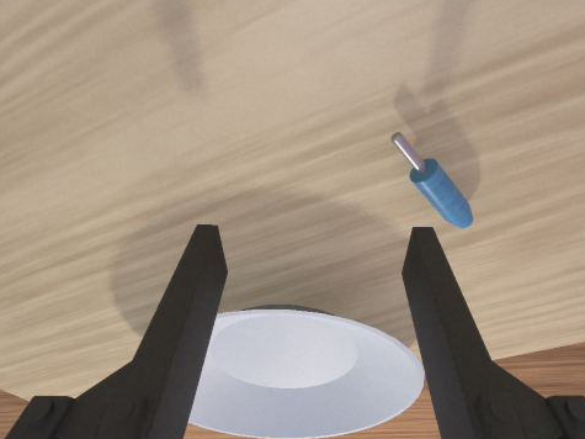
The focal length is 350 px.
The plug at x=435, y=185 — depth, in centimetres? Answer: 11.4 centimetres
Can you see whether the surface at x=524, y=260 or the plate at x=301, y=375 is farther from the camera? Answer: the plate at x=301, y=375
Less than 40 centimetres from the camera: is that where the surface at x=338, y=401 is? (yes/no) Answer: yes
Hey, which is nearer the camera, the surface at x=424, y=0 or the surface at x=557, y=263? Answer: the surface at x=424, y=0
